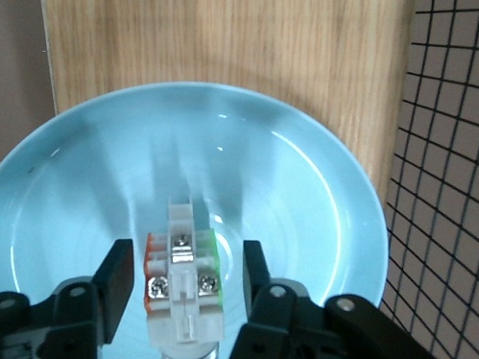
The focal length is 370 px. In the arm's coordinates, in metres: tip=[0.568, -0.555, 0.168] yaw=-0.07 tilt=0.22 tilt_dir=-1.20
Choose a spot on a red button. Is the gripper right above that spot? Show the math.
Red button: pixel (149, 265)
Where the gripper would land: (187, 273)
Offset right in the picture: about -0.015 m
Offset up in the picture: about 0.013 m
Picture right, in the arm's axes = (cos(yaw), sin(yaw)) = (cos(-0.07), sin(-0.07)) = (0.998, -0.070)
Picture up, in the arm's axes = (-sin(yaw), cos(yaw)) = (0.070, 0.998)
Move = offset right * picture right + offset up * picture up = -0.015 * (0.998, -0.070) + 0.013 * (0.070, 0.998) = (-0.014, 0.014) m
New position = tip + move = (0.568, -0.555) + (-0.014, 0.014) = (0.554, -0.541) m
Length of the move = sqrt((-0.014)^2 + 0.014^2) = 0.01980 m
Lined up (within 0.02 m)? 0.01980 < 0.02, so yes
